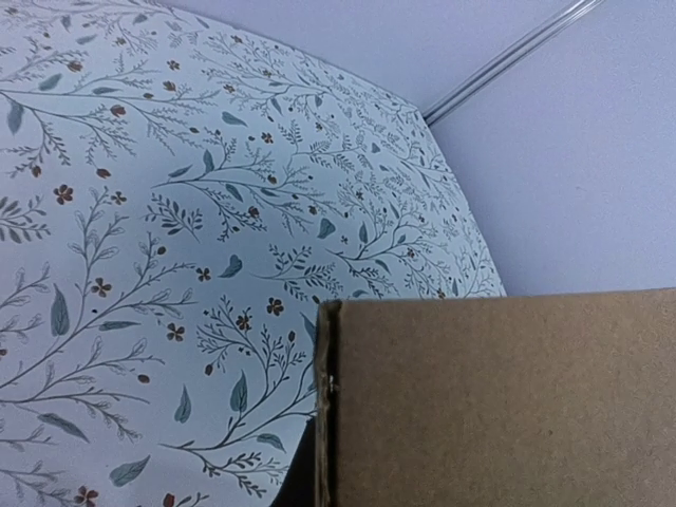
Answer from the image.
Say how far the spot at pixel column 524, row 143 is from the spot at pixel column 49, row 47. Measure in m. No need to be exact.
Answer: Straight line: 0.83 m.
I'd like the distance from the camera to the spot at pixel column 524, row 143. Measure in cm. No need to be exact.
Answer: The camera is 69 cm from the spot at pixel column 524, row 143.
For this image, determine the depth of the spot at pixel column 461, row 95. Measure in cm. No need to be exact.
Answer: 78 cm, roughly.
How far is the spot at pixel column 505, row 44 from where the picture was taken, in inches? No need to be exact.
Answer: The depth is 26 in.
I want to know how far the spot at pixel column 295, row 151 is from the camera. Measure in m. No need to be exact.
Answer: It's 0.42 m away.
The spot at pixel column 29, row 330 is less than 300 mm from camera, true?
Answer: Yes.
